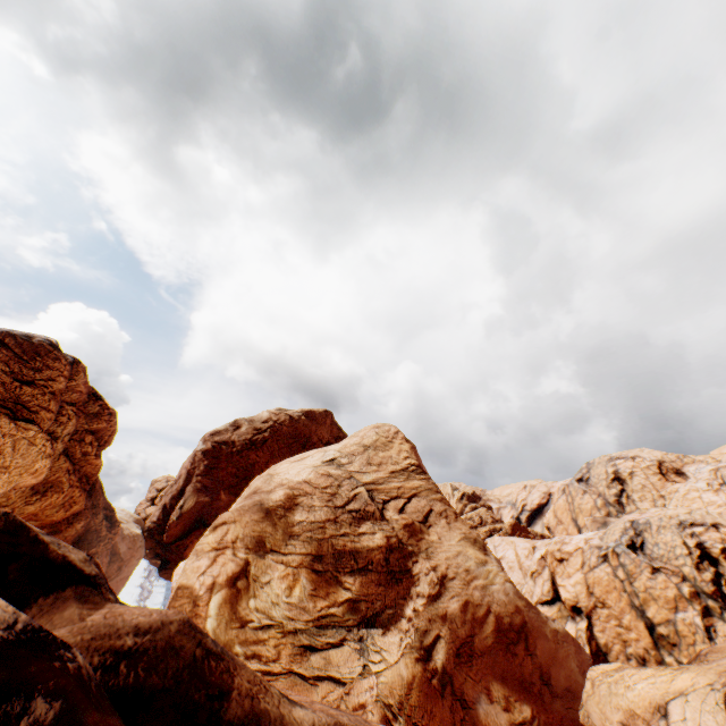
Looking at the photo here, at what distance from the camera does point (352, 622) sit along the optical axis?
74.0 feet

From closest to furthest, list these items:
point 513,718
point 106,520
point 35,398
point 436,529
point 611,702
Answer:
point 611,702, point 513,718, point 35,398, point 436,529, point 106,520

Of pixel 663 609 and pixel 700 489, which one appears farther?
pixel 700 489

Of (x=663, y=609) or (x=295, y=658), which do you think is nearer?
(x=295, y=658)

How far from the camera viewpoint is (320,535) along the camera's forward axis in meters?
25.6

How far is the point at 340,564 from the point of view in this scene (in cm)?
2469

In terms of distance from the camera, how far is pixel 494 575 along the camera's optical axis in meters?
24.5

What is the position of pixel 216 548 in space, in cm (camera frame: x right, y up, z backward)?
(-1036, -1308, -2561)

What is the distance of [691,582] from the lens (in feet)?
108

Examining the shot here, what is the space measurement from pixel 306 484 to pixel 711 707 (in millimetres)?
23346

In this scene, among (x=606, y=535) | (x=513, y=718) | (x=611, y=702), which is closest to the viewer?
(x=611, y=702)

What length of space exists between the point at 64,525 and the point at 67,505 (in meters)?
3.96

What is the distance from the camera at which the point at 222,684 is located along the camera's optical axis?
464 cm

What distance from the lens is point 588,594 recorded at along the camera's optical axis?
38531mm

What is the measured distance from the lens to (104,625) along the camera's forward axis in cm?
459

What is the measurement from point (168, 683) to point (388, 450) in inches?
1302

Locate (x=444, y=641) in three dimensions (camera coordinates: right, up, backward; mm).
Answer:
(4828, -16578, -21609)

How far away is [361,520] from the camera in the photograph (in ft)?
89.4

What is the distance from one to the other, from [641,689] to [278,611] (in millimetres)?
18151

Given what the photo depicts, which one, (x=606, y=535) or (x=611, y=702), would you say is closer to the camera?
(x=611, y=702)

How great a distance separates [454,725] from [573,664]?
831 centimetres

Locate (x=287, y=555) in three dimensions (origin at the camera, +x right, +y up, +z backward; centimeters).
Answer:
(-520, -1324, -2500)

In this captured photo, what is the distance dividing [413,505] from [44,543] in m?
28.2
